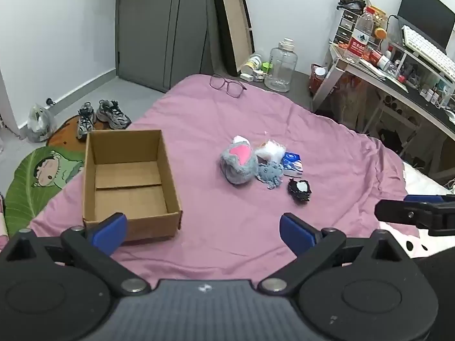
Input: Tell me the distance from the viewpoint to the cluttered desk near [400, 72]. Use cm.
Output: About 73.1 cm.
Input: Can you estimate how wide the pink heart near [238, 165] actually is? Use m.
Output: About 0.088 m.
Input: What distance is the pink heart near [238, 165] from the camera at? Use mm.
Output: About 493 mm.
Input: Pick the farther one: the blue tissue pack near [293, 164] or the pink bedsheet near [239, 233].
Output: The blue tissue pack.
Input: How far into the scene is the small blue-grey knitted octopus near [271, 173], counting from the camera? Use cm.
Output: About 53.8 cm.
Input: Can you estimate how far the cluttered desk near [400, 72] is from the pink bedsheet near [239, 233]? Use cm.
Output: About 98.0 cm.
